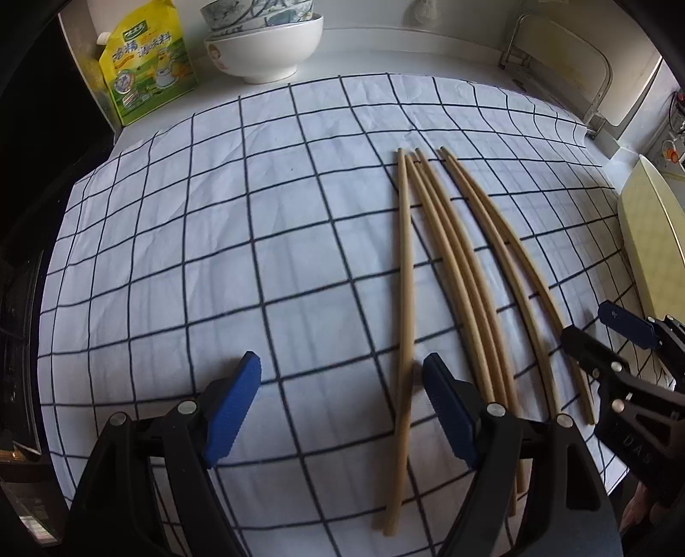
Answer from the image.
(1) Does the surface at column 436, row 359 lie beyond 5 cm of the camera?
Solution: Yes
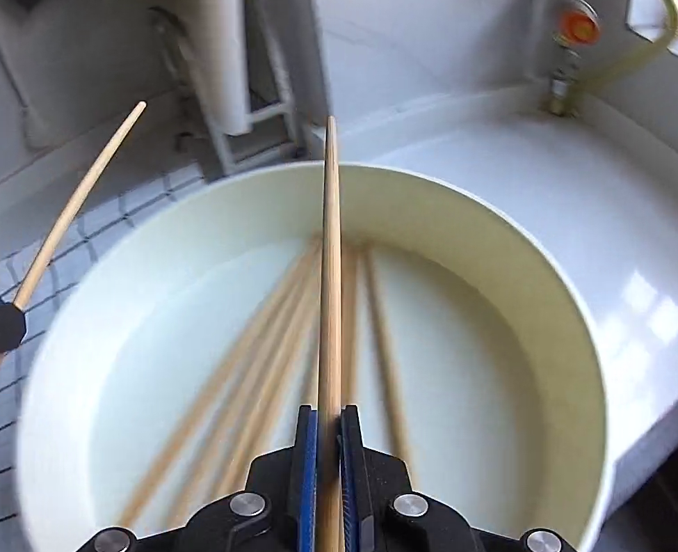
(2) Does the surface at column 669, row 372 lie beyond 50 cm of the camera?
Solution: No
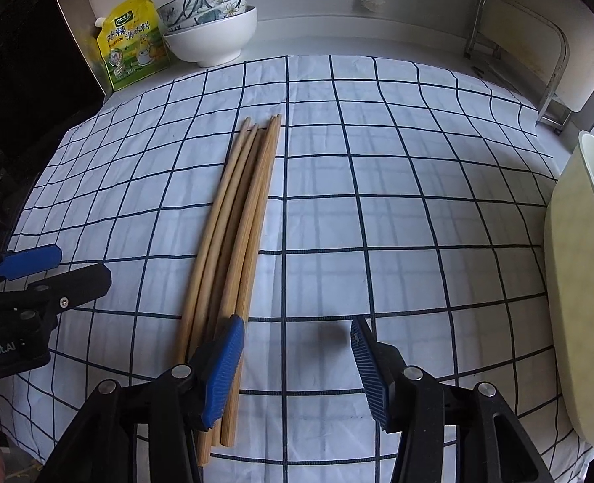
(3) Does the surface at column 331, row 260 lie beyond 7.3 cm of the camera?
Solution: Yes
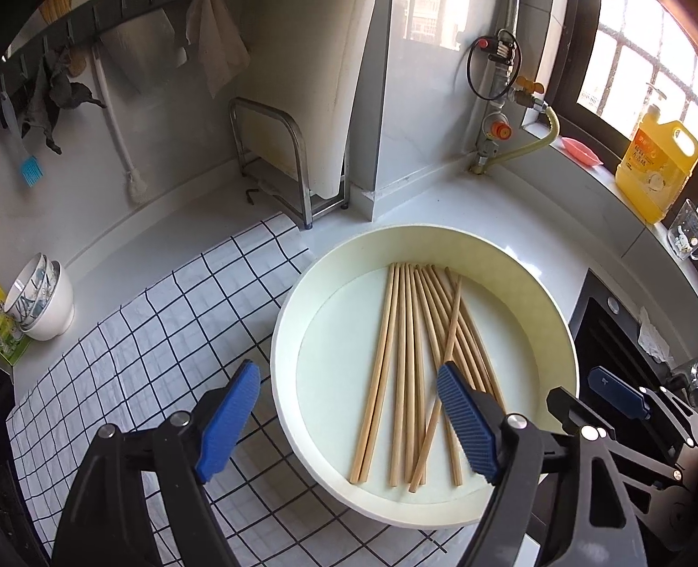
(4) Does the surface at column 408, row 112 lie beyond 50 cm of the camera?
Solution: No
